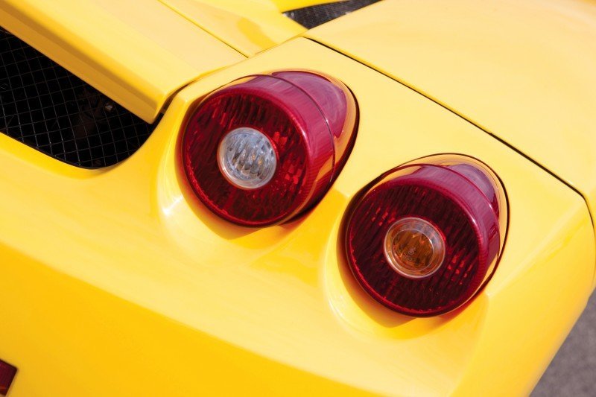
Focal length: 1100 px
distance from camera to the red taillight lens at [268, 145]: 972 mm
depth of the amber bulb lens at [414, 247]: 974 mm
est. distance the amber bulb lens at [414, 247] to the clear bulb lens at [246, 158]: 169 mm
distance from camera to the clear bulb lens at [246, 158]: 984 mm
